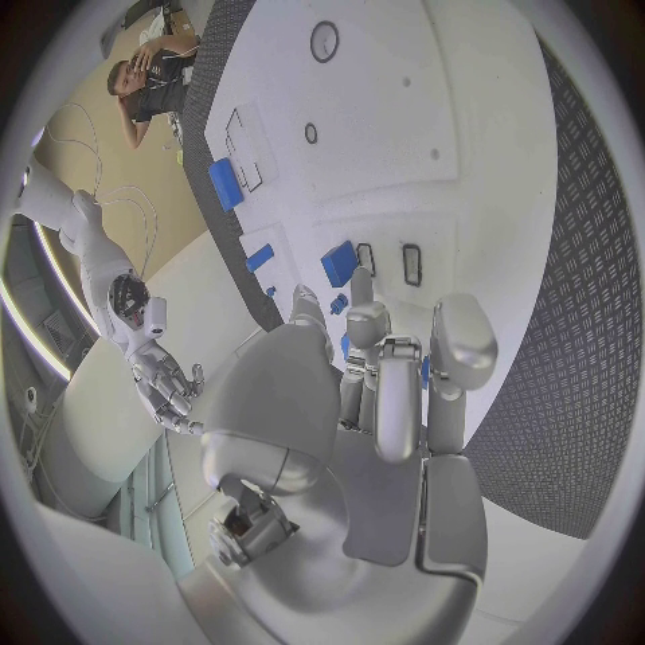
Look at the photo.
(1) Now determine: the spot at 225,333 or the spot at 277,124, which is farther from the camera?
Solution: That's the spot at 225,333.
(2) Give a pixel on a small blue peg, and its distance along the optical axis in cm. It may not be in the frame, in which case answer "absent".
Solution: 339,305, 18.4 cm
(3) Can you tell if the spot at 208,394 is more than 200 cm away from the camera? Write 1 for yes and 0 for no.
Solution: 0
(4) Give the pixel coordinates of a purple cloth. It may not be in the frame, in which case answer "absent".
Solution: absent
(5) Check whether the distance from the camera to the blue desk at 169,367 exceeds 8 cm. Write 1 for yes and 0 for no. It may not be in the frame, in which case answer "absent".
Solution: absent
